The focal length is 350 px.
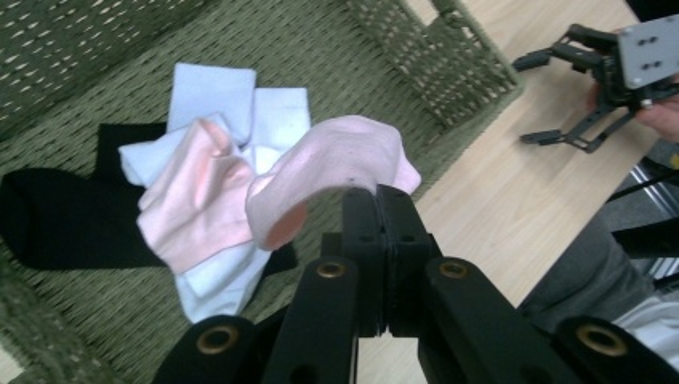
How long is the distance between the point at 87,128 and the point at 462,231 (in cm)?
36.4

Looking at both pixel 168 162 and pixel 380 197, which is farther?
pixel 168 162

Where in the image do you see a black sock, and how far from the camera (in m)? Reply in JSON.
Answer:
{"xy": [55, 223], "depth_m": 0.267}

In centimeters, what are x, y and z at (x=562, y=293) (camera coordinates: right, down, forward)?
(31.4, 14.3, 48.5)

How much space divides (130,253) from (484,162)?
1.166 feet

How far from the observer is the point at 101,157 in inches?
11.04

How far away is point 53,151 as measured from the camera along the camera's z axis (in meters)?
0.28

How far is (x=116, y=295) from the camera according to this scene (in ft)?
0.93

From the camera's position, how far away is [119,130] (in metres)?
0.29

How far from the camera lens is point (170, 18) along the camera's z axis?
0.30m

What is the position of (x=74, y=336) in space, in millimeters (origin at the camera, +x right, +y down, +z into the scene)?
(-205, 112, 267)

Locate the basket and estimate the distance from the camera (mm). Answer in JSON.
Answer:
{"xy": [447, 55], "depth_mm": 295}

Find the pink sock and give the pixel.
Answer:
[337,164]

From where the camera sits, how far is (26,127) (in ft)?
0.92

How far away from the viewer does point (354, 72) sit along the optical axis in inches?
13.82

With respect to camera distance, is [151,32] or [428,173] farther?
[151,32]

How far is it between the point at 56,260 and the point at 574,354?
0.34m

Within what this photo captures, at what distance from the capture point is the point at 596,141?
1.137ft

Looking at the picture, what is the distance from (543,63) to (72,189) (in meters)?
0.47

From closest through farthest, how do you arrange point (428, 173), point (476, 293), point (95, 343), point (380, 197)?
point (476, 293) → point (380, 197) → point (428, 173) → point (95, 343)
